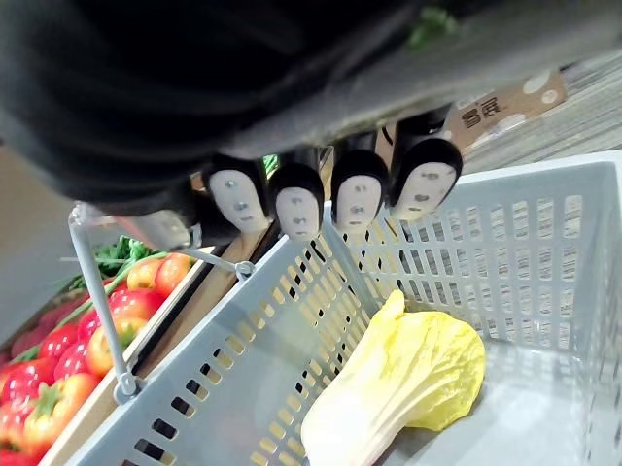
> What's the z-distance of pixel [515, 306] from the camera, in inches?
approx. 10 inches
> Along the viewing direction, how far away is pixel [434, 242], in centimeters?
approx. 26 centimeters
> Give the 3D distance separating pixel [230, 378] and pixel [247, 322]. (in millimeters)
approx. 44 millimeters
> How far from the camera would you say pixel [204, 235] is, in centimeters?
approx. 9 centimeters
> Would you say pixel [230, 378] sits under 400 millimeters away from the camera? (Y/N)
Y
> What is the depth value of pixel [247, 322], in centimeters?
approx. 25 centimeters
